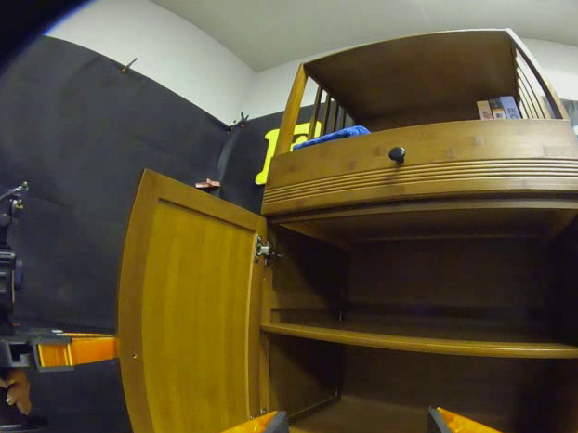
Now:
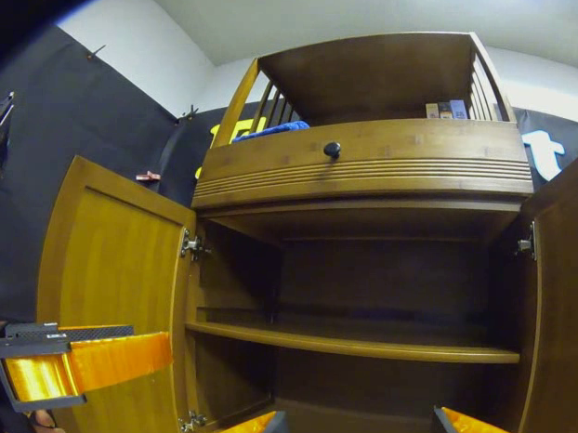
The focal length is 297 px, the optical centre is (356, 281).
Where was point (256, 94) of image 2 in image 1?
[307, 99]
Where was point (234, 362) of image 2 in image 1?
[304, 361]
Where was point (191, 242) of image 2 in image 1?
[264, 248]
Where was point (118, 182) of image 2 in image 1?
[190, 193]
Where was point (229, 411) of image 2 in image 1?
[298, 408]
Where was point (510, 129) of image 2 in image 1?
[565, 127]
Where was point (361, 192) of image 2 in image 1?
[430, 195]
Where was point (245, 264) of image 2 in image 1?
[315, 266]
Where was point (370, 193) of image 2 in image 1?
[438, 195]
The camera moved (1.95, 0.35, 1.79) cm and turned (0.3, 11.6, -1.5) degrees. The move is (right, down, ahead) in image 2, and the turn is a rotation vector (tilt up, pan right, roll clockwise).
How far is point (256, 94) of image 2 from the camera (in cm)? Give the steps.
Same point in image 1: (307, 99)
Lens distortion: too large to triangulate
Depth ≈ 103.7 cm
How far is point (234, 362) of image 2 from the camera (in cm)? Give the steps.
Same point in image 1: (304, 361)
Lens distortion: too large to triangulate
Depth ≈ 61.0 cm
